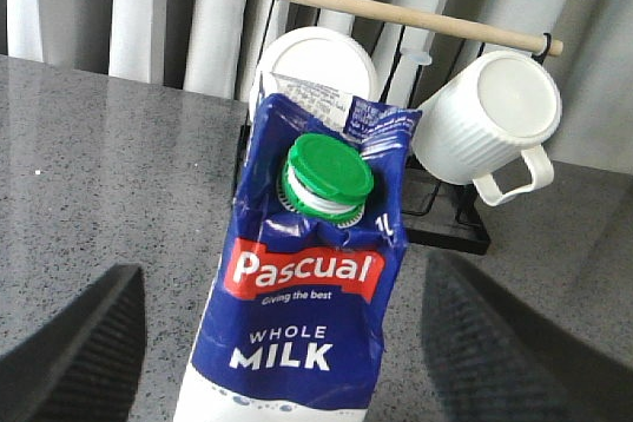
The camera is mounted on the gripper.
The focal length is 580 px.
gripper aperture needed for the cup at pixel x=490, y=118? 113 mm
